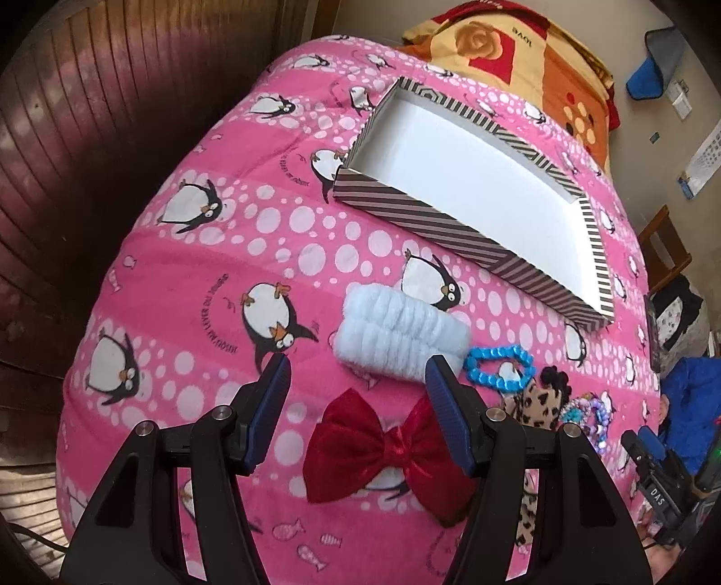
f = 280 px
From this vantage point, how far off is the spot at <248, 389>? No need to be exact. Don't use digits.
ninety millimetres
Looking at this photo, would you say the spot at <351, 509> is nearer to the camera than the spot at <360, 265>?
yes
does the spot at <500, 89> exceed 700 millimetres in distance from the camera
no
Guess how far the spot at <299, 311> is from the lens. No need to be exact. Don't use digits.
one hundred seventy-four millimetres
